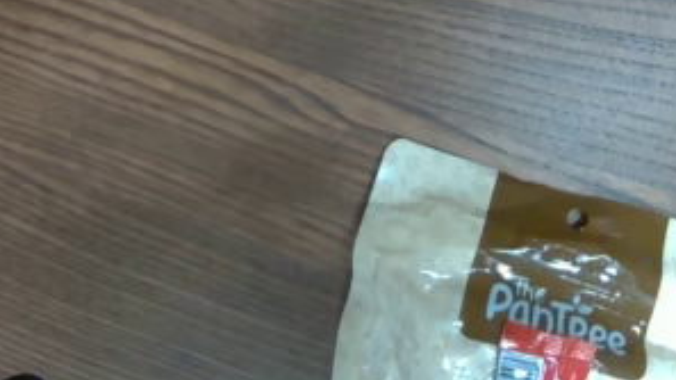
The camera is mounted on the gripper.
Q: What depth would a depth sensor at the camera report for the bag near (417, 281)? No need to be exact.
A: roughly 270 millimeters
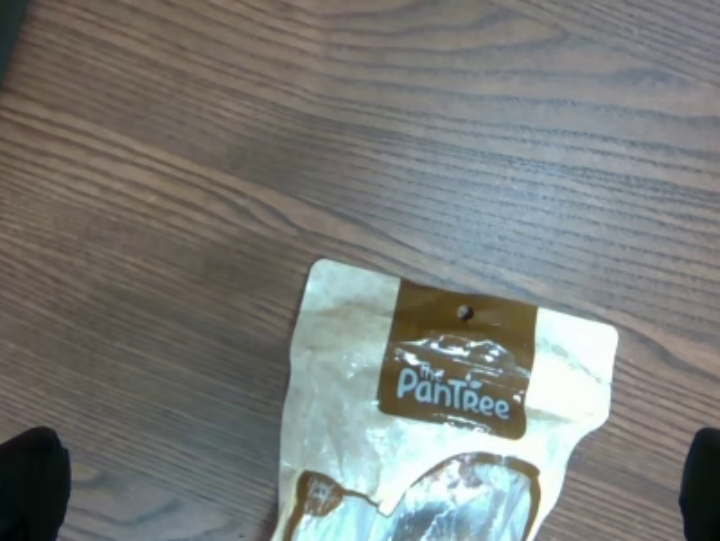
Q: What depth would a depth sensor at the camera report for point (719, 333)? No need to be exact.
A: roughly 289 millimeters
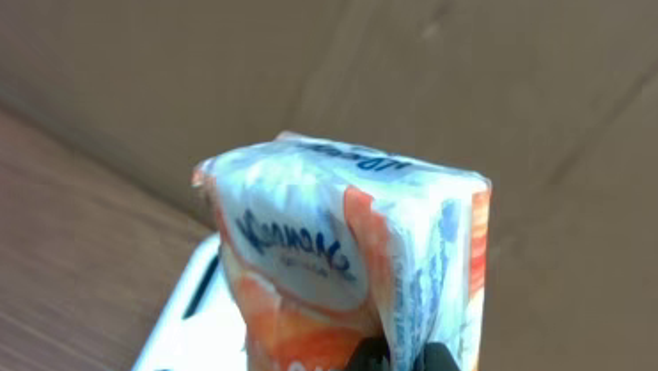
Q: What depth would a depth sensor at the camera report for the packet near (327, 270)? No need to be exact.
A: roughly 97 millimeters
